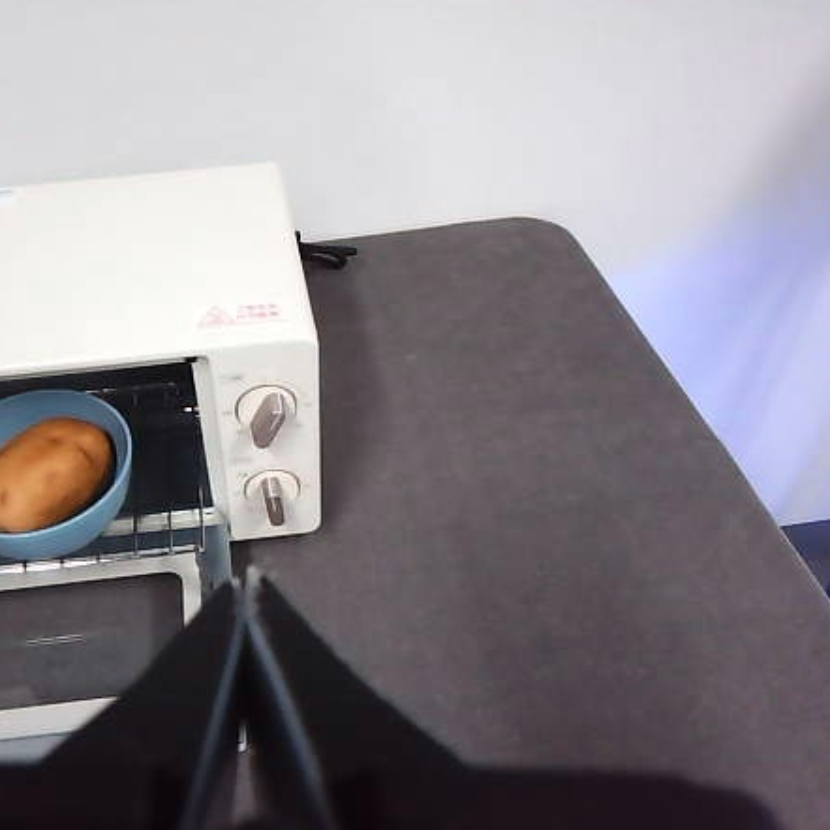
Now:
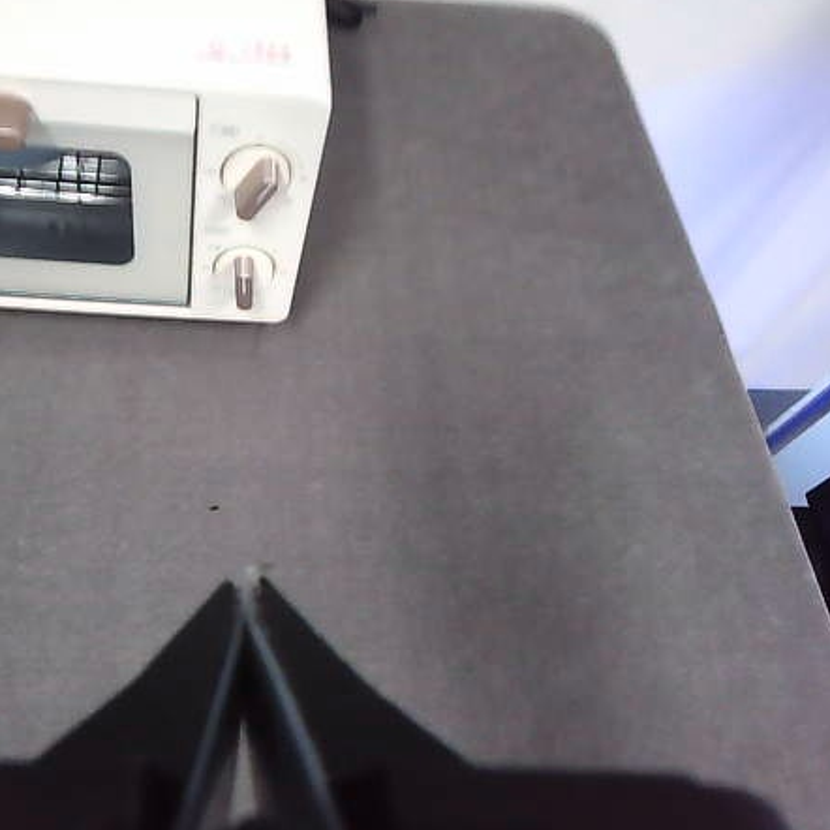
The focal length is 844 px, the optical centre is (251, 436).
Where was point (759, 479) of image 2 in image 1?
[813, 610]
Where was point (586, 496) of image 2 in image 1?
[644, 652]
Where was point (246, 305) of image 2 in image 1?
[279, 521]
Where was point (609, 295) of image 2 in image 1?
[620, 456]
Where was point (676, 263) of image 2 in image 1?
[678, 417]
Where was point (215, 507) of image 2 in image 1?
hidden
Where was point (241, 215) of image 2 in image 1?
[259, 444]
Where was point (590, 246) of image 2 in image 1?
[592, 415]
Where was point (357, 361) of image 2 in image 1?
[394, 555]
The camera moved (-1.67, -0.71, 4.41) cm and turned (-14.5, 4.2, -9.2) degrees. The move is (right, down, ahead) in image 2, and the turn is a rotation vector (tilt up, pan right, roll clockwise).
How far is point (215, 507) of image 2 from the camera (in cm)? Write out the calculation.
Same point in image 1: hidden, so can't triangulate
Depth ≈ 51.0 cm
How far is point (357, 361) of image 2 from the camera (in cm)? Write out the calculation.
Same point in image 1: (394, 555)
Lens distortion: small
Without the rotation = (394, 555) rotated by (14.5, -4.2, 9.2) degrees = (327, 357)
Parallax in x = 327 − 357 = -30 px
Pixels from centre = 327 − 251 = 76 px
Depth = (focal length × move right − pixels from centre × move ahead) / parallax = (844 × (-1.67) − 76 × 4.41) / (-30) = (-1409.48 − 335.16) / (-30) = -1744.64 / (-30) = 58.2 cm
